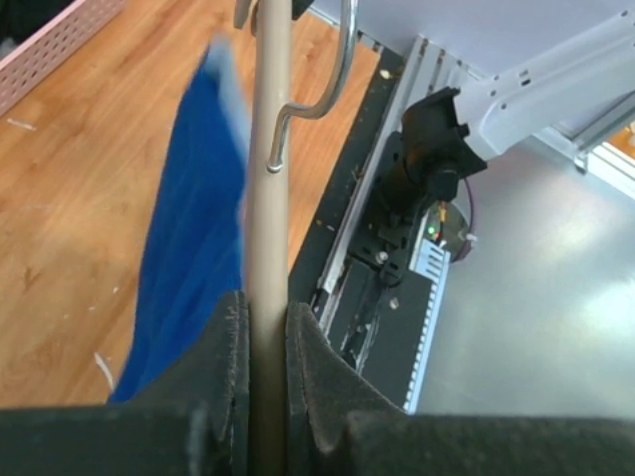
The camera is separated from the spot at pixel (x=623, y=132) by 1.86 metres.
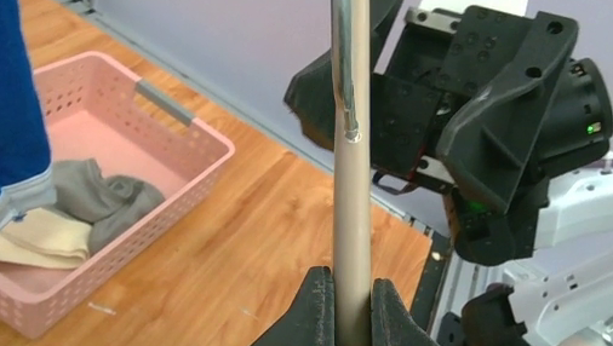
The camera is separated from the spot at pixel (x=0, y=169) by 0.21 metres.
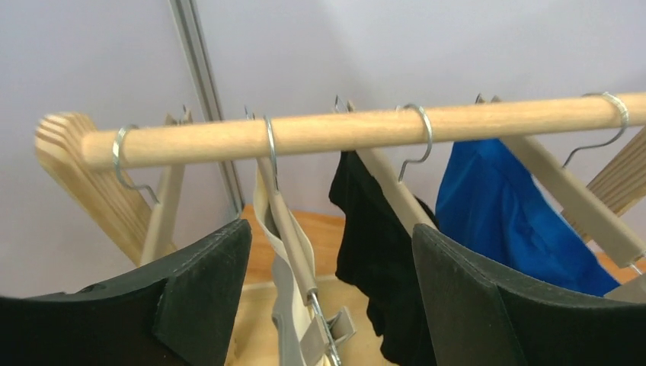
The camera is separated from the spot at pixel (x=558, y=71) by 0.55 metres.
